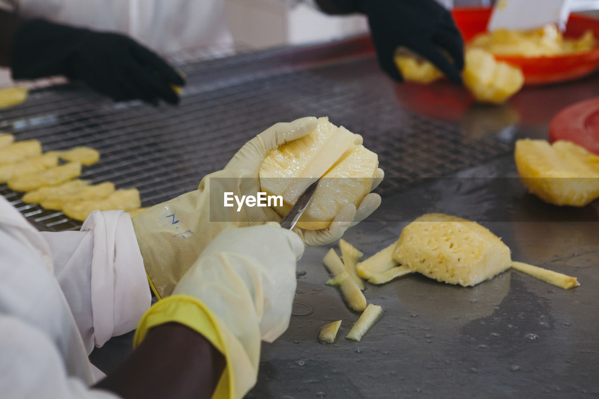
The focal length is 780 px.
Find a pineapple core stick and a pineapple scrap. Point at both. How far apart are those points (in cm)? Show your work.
Pineapple core stick: pixel (547, 275), depth ≈ 81.5 cm
Pineapple scrap: pixel (451, 250), depth ≈ 81.0 cm
Offset across the image ≈ 10.4 cm
Depth offset = 81.5 - 81.0 = 0.5 cm
Distance = sqrt(offset across the image^2 + depth offset^2) = sqrt(10.4^2 + 0.5^2) = 10.4 cm
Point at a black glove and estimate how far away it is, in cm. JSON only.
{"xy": [93, 61], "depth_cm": 115.7}
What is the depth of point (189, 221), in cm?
79.1
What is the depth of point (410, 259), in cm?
82.6
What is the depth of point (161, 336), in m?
0.621
